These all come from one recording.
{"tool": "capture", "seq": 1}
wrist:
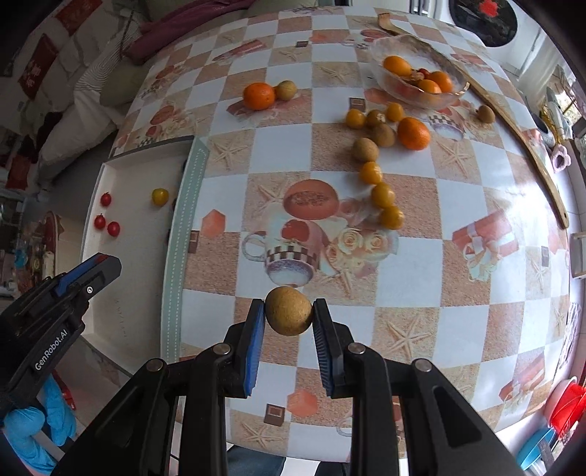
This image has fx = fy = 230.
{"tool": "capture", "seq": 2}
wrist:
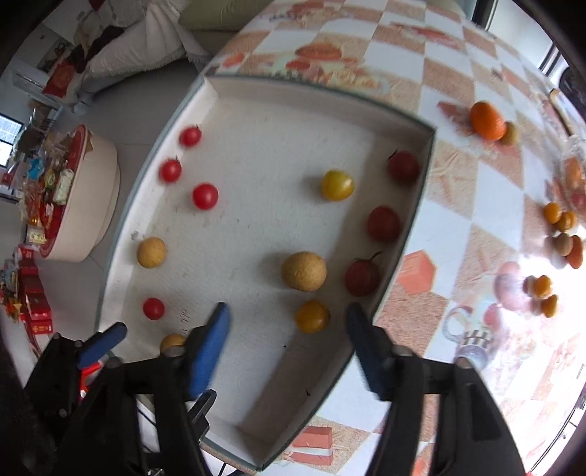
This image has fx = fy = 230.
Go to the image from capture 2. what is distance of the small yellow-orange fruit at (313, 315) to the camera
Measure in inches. about 5.5 inches
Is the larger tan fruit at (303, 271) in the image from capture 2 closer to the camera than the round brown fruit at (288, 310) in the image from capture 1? no
